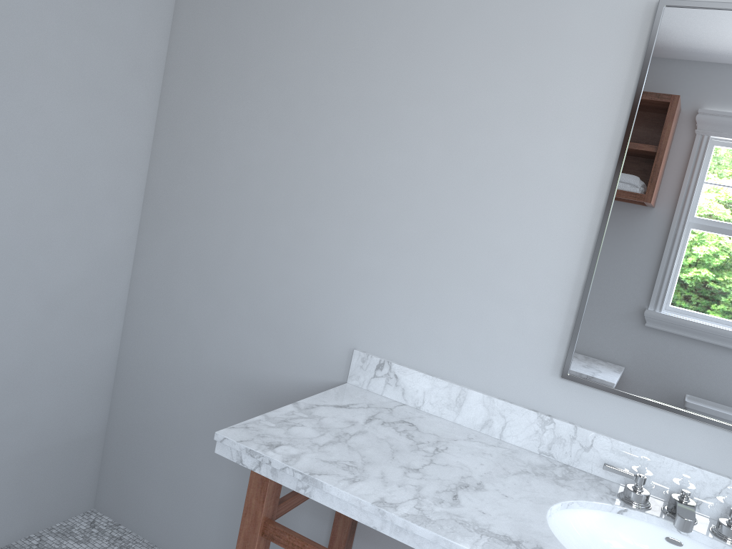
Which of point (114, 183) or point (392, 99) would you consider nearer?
point (392, 99)

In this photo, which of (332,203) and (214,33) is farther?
(214,33)

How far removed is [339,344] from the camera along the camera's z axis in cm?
201

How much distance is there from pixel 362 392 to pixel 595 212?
0.84 meters

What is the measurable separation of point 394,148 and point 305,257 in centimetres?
46

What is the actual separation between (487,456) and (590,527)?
286 mm

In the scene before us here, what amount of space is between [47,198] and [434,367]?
1.34 metres

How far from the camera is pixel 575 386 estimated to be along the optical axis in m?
1.69

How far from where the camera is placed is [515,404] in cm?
174

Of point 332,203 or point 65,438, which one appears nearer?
point 332,203

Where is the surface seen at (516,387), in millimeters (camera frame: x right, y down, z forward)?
(418, 315, 1760)

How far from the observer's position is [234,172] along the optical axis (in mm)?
2184

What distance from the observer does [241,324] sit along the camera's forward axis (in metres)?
2.19

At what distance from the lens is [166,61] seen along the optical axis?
2310 mm

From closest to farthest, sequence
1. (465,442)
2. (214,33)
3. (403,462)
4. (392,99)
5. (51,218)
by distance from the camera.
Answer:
(403,462) → (465,442) → (392,99) → (51,218) → (214,33)

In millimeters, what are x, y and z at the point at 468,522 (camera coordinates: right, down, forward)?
(204, 495, 1262)

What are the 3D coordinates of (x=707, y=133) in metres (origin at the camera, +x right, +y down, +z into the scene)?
(0.81, -0.34, 1.51)

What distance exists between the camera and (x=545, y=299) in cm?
172

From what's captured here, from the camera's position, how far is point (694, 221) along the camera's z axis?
5.01 ft

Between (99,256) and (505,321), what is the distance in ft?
4.75

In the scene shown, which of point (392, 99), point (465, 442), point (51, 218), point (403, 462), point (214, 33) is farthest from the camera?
point (214, 33)

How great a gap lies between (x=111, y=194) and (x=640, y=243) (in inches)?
68.3

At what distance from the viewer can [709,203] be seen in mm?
1512
